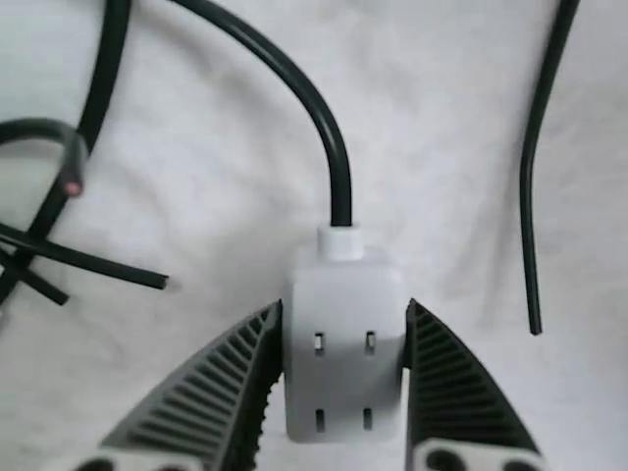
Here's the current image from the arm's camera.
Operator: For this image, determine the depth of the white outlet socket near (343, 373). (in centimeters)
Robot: 10.8 centimeters.
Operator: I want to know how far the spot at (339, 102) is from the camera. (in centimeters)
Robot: 12.1 centimeters.
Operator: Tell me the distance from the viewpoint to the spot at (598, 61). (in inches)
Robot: 4.6 inches.
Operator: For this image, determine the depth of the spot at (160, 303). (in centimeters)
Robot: 15.0 centimeters.
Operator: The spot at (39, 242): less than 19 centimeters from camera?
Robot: Yes.
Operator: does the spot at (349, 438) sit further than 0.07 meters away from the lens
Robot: Yes.
